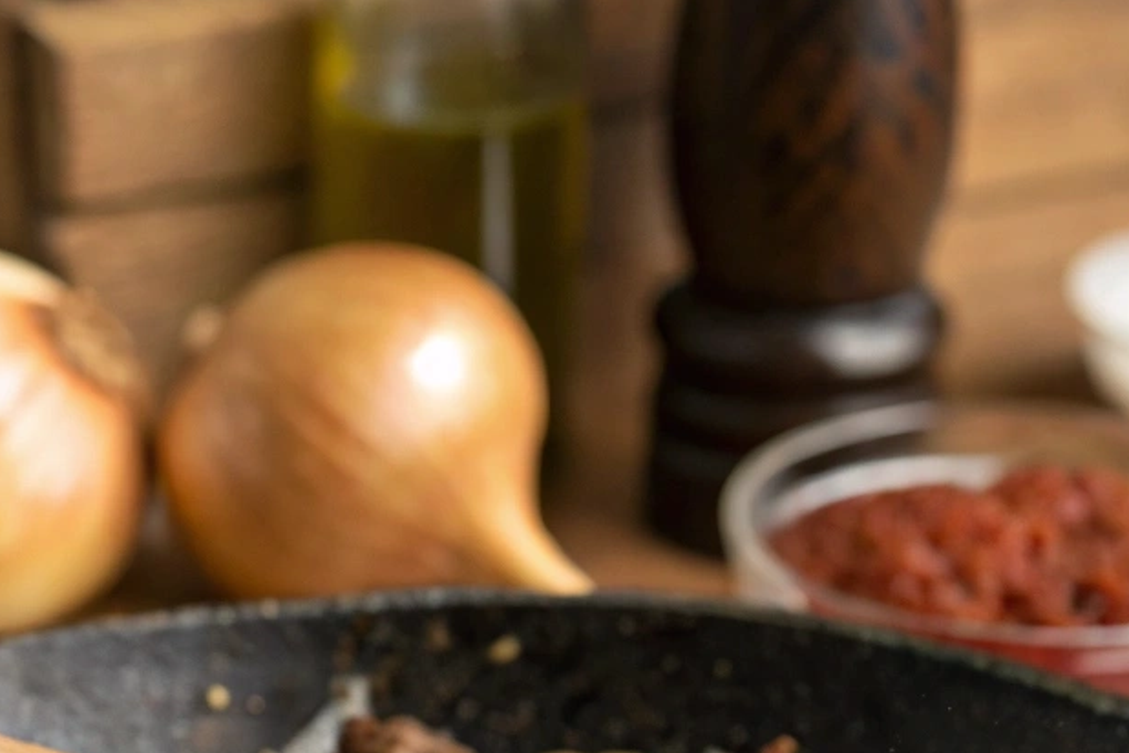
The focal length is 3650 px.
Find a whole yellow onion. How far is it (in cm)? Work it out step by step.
Location: (364, 434)
Edges: (159, 437), (545, 423)
Apparent size = √((545 - 159)² + (437 - 423)²) = 386 px
Real size ≈ 7.2 cm
Depth = focal length × real size / apparent size = 3650 × 7.2 / 386 = 68.1 cm
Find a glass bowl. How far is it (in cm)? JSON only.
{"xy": [974, 463], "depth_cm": 74.4}
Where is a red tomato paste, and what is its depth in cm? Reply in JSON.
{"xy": [1033, 549], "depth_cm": 68.7}
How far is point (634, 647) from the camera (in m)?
0.61
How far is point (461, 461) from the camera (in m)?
0.68
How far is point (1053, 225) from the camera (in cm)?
85.9
